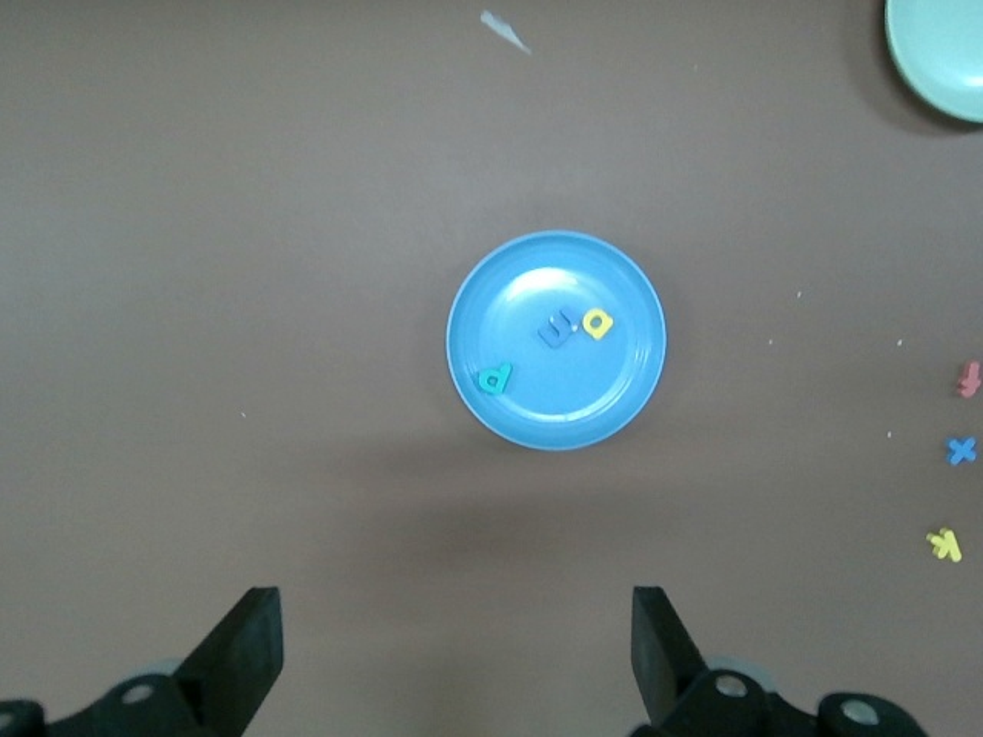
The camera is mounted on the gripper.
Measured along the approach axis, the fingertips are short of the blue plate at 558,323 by 39 centimeters.
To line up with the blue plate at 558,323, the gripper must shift right.
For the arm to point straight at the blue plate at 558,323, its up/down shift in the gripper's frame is 8 centimeters up.
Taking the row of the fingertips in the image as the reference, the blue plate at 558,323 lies above it.
